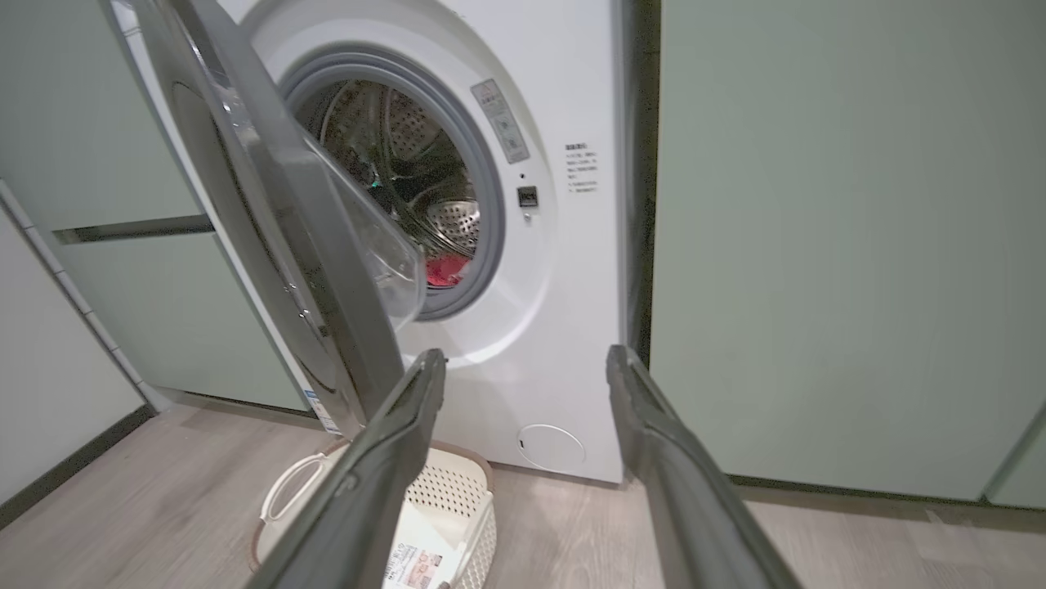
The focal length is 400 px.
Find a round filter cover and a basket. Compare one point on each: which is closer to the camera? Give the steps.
Round filter cover: at (552, 447), depth ≈ 63.1 cm
Basket: at (482, 516), depth ≈ 46.2 cm
Comparison: 46.2 < 63.1
Answer: basket
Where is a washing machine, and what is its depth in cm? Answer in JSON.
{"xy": [565, 311], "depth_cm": 48.7}
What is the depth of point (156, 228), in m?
0.669
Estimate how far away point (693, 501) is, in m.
0.062
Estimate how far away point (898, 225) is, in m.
0.348
